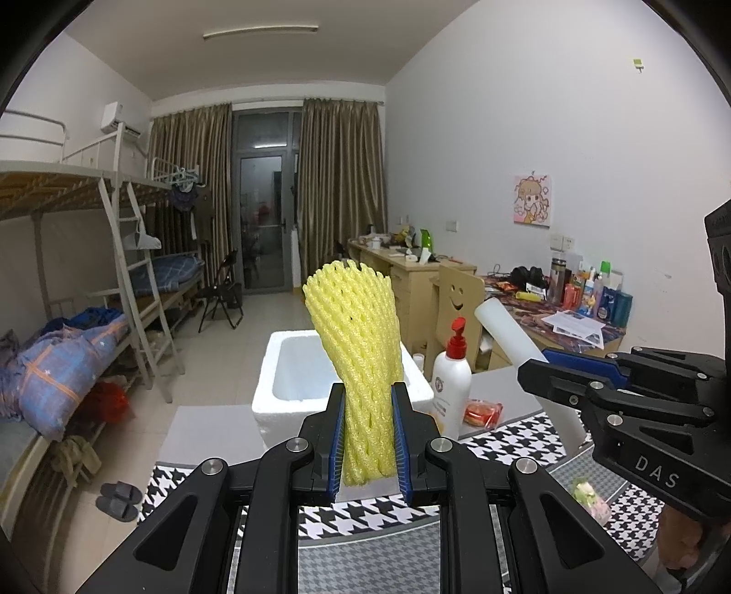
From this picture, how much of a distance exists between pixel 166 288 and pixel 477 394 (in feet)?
9.56

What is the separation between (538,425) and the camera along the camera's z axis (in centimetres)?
41.3

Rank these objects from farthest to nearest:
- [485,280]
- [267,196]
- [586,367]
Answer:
1. [267,196]
2. [485,280]
3. [586,367]

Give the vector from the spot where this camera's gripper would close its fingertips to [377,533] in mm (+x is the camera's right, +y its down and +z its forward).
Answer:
(11, 213, 124)

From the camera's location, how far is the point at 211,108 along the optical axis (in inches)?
99.33

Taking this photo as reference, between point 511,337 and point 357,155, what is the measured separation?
12.819 feet

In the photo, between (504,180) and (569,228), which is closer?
(569,228)

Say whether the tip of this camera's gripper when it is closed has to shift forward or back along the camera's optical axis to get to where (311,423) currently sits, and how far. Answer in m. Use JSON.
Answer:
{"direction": "back", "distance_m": 0.037}

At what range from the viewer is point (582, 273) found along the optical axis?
1.05m

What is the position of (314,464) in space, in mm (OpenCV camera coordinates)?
(-16, 43, 74)

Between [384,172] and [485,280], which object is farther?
[384,172]

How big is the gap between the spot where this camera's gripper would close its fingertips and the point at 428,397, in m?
0.14

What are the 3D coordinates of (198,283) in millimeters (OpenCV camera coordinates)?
(-2178, -438, 3136)

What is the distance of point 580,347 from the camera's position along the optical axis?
2.298 ft

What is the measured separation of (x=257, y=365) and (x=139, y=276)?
189.2cm

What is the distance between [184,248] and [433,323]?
3.31 meters

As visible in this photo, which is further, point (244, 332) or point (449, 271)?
point (244, 332)

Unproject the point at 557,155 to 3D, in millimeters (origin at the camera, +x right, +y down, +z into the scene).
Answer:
(1026, -883, 1076)

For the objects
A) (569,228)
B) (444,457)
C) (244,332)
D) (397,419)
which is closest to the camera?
(444,457)

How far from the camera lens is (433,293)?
1.53m

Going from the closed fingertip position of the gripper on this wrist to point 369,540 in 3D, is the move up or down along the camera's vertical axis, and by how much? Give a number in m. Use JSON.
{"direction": "down", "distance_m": 0.216}

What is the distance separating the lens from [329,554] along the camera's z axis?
224 millimetres

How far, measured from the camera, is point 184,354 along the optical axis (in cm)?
206.9

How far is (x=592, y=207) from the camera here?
3.139 feet

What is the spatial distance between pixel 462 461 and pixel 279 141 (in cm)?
413.8

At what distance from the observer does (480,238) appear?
1.90 m

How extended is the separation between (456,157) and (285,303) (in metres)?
2.55
